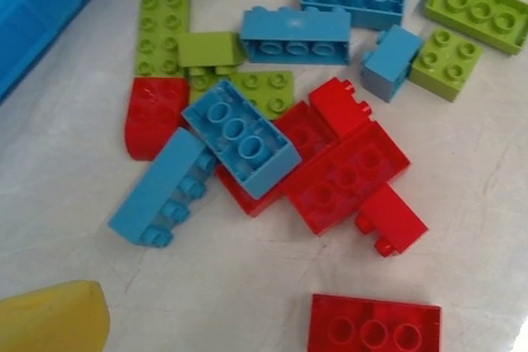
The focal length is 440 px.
In a horizontally flipped copy of this photo, is the blue brick near (246, 141) to the left or right of the red lego near (357, 333)?
Options: left | right

right

To keep a tool well away from the blue brick near (246, 141), on which side of the green brick near (462, 5) should it wait, left or right in the image?
Options: left | right

right

Tearing strips off a print of this image starting at its top, which of the red lego near (357, 333) or the blue brick near (246, 141) is torn away first?
Options: the blue brick | the red lego

the blue brick

If you listed the objects in the order a Hebrew reader scans a line, which comes last, the red lego near (357, 333) or the green brick near (462, 5)?
Options: the green brick | the red lego

the red lego

